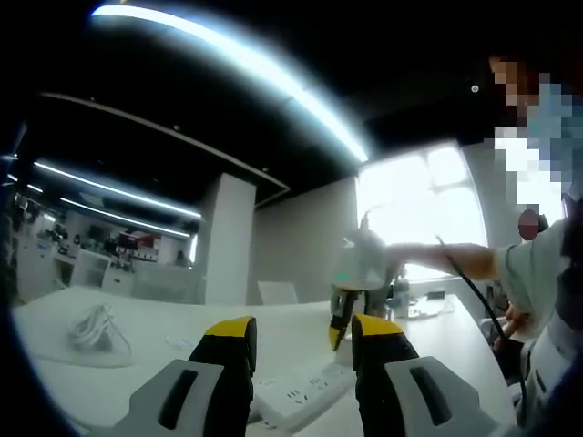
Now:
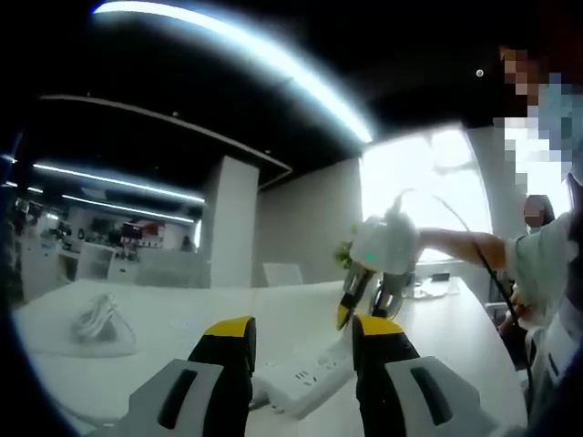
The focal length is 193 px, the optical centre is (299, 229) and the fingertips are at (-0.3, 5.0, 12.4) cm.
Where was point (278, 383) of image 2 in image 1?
[270, 401]
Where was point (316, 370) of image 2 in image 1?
[307, 389]
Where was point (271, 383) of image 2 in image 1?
[264, 401]
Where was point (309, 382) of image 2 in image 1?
[300, 401]
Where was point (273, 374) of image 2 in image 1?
[266, 393]
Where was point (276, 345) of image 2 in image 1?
[270, 364]
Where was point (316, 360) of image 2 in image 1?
[308, 380]
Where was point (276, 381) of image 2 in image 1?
[269, 400]
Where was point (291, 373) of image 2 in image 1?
[283, 392]
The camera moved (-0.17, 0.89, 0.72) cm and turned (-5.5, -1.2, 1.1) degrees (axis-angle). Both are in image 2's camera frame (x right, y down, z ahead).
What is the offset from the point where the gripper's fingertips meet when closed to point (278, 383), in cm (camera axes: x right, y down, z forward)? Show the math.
In image 1: (270, 401)
Lens distortion: too large to triangulate
Depth by eye ≈ 15.6 cm
Right of the camera ≈ -2.3 cm
Down from the camera ≈ 16.4 cm
Offset = (right, down, depth) - fingertips = (-2.3, 16.4, 15.6) - (-0.3, 5.0, 12.4) = (-2.0, 11.4, 3.2) cm
If I closed now, would that point be between the fingertips? no
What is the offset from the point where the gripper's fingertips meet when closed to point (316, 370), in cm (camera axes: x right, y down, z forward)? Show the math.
In image 1: (307, 389)
Lens distortion: too large to triangulate
Depth by eye ≈ 19.1 cm
Right of the camera ≈ 2.1 cm
Down from the camera ≈ 17.3 cm
Offset = (right, down, depth) - fingertips = (2.1, 17.3, 19.1) - (-0.3, 5.0, 12.4) = (2.4, 12.3, 6.7) cm
If I closed now, would that point be between the fingertips? no
